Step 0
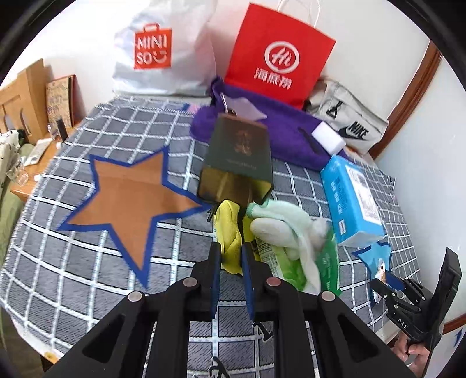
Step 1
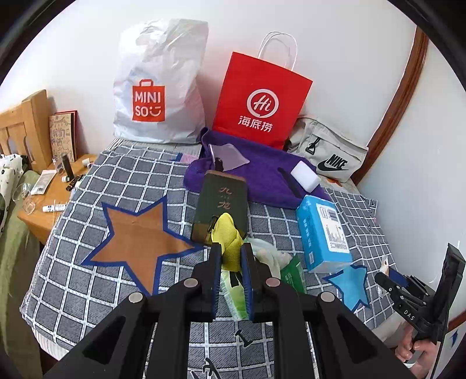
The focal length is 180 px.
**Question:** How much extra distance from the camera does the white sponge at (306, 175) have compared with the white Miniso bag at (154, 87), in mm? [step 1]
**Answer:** 159 mm

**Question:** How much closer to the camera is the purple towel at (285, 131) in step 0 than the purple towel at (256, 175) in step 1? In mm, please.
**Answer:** 71 mm

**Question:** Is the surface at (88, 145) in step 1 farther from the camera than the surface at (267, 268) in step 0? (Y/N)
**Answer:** Y

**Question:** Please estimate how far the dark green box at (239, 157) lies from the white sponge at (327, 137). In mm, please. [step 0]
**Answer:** 303 mm

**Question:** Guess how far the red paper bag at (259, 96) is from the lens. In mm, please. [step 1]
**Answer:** 403 mm

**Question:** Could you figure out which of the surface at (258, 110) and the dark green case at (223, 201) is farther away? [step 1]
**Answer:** the surface at (258, 110)

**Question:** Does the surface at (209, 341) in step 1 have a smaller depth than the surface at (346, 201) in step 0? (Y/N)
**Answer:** Y

